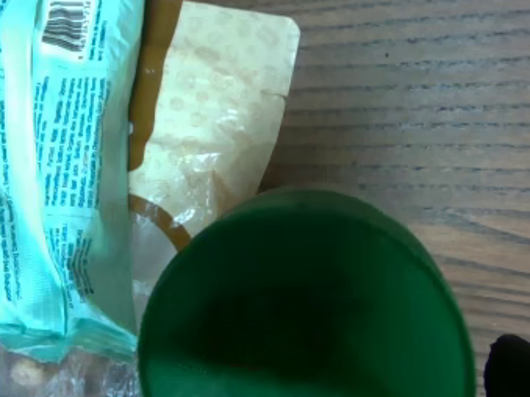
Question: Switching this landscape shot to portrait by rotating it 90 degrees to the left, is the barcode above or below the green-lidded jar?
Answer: below

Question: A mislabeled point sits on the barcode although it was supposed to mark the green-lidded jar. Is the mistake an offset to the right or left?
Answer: left

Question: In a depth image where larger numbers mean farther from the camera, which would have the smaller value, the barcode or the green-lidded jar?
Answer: the green-lidded jar

